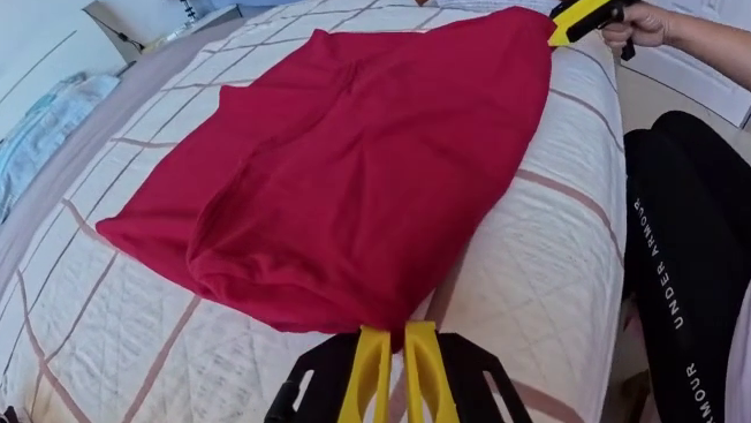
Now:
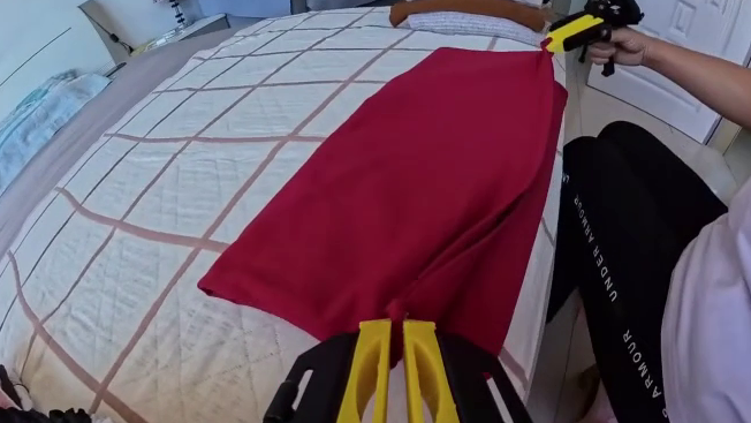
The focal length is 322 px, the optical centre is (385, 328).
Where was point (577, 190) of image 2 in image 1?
[637, 193]
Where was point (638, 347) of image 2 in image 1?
[704, 385]
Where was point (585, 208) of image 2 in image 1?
[647, 214]
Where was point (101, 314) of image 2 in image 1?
[106, 358]
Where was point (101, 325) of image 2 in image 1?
[106, 373]
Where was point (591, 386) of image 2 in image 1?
[636, 400]
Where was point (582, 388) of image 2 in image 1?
[625, 400]
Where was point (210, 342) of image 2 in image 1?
[224, 413]
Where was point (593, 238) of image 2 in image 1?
[657, 251]
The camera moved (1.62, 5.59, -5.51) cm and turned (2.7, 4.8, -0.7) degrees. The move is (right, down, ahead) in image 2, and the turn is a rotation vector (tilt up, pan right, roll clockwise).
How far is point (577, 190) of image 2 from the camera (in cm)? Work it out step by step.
In image 1: (637, 193)
Lens distortion: too large to triangulate
Estimated depth ≈ 45.5 cm
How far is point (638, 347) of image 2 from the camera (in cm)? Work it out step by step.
In image 1: (704, 385)
Lens distortion: too large to triangulate
Estimated depth ≈ 32.5 cm
